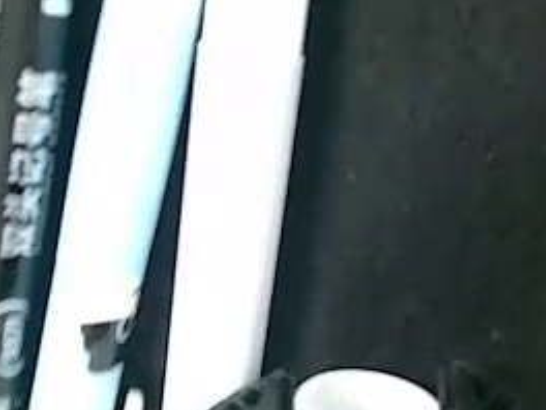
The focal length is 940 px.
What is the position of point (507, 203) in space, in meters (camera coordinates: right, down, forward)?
(0.030, 0.000, 0.118)

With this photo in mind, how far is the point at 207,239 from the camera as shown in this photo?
0.381ft

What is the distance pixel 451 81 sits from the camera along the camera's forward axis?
11.6 cm

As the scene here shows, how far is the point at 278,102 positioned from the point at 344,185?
0.054 ft

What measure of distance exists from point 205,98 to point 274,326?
0.034 m

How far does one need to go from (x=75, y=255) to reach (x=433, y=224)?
0.148 feet

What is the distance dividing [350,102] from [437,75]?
0.011m

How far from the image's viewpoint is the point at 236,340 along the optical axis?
119 mm

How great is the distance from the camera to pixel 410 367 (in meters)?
0.127

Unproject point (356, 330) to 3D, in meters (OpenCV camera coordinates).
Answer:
(0.011, 0.017, 0.127)

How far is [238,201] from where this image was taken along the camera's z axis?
114 mm

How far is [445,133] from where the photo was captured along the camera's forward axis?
0.118m

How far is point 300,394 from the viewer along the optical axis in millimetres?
122

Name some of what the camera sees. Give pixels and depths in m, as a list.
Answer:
- white pen (240, 150): 0.113 m
- green highlighter (19, 170): 0.119 m
- pale blue pen (143, 108): 0.114 m

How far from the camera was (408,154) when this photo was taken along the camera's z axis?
0.119 meters
